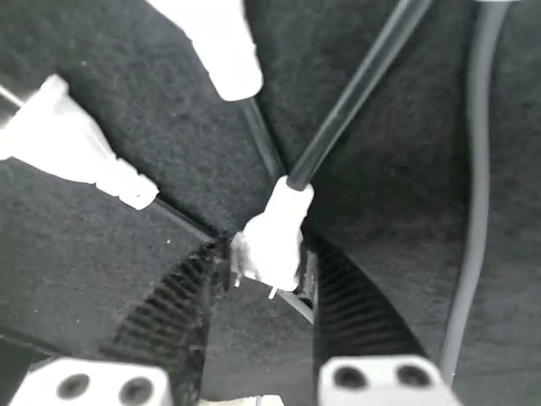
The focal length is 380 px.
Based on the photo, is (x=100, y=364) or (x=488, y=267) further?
(x=488, y=267)

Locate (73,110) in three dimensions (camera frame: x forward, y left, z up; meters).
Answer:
(0.094, 0.047, 0.021)

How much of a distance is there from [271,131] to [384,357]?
2.18 inches

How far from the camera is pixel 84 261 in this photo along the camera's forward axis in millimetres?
148

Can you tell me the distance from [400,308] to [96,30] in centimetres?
12.8

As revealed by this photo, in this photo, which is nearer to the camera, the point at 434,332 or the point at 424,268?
the point at 424,268

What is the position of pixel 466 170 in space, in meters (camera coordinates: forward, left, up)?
(0.093, -0.048, 0.006)

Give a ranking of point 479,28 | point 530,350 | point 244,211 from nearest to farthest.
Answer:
point 479,28, point 244,211, point 530,350

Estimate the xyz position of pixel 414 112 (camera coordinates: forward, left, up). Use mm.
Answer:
(84, -32, 19)

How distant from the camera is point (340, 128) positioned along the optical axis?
3.44 inches

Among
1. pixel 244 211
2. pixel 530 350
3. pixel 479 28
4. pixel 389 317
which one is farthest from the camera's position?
pixel 530 350

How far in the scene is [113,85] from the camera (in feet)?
0.29

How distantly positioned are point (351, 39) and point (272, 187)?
0.04 meters

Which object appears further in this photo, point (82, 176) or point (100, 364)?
point (82, 176)

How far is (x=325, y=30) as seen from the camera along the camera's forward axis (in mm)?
74

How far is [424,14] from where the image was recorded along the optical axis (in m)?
0.07

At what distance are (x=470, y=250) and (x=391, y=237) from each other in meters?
0.02

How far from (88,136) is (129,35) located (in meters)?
0.03

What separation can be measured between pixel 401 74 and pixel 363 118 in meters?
0.01

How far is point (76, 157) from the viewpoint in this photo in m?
0.10

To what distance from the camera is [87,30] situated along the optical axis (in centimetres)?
8.1

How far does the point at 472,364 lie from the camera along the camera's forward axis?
0.16 meters

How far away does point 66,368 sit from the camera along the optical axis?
76 mm
